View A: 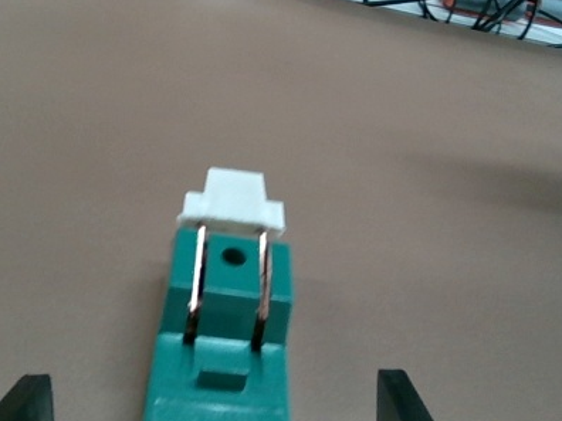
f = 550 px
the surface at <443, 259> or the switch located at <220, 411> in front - the switch located at <220, 411>
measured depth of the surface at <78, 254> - 23cm
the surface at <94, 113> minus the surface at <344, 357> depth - 8cm
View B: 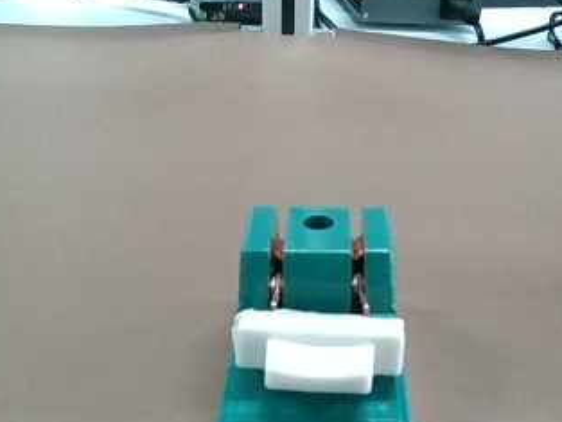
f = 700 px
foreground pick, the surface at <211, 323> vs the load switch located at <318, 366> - the load switch located at <318, 366>
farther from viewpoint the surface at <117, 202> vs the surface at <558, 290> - the surface at <117, 202>
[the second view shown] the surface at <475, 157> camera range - 36cm
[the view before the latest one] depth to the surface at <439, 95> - 43cm
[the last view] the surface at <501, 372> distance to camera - 21cm
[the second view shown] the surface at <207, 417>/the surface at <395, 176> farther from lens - the surface at <395, 176>
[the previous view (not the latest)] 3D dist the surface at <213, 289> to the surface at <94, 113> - 18cm
